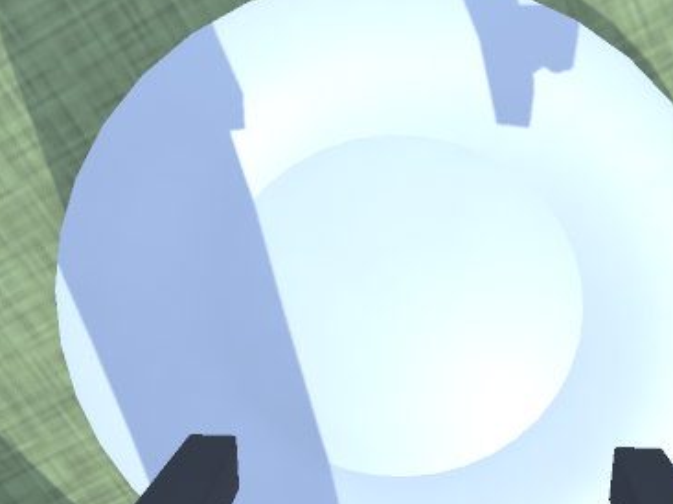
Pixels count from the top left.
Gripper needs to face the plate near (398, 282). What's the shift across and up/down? Just 1.0 cm left and 0.4 cm up.
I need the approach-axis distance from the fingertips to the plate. Estimated 9.8 cm.
